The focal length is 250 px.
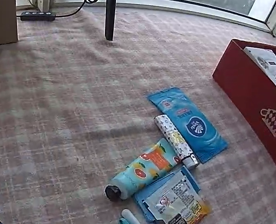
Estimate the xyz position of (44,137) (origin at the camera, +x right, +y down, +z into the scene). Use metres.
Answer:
(-0.105, 0.028, 0.272)

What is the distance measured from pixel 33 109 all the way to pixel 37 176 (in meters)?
0.10

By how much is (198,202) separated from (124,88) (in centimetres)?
19.1

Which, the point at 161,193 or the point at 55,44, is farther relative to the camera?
the point at 55,44

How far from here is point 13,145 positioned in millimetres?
252

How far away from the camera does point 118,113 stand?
1.087 feet

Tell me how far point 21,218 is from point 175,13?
2.098 feet

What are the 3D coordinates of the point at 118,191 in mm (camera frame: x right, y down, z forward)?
(-18, 76, 235)

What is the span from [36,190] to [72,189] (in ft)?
0.12

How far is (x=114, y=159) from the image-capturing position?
0.28 meters

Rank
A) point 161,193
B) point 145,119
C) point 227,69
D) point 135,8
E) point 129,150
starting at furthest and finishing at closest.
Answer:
point 135,8 > point 227,69 > point 145,119 > point 129,150 > point 161,193

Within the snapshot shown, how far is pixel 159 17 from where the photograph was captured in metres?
0.61

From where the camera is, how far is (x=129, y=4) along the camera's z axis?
23.32 inches

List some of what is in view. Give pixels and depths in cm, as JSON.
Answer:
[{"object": "snack sachet", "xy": [180, 202], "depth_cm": 25.9}, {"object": "blue wipes pack", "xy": [188, 123], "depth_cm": 35.6}, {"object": "colourful tube", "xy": [142, 169], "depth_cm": 26.6}, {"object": "patterned lighter", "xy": [175, 142], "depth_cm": 31.3}, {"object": "power strip", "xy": [39, 16], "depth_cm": 44.5}, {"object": "white pen", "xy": [134, 220], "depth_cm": 22.9}]

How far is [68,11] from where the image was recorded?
0.50 m

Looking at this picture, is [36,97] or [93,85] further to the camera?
[93,85]

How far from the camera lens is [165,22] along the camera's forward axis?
1.952ft

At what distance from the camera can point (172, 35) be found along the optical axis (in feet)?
1.81
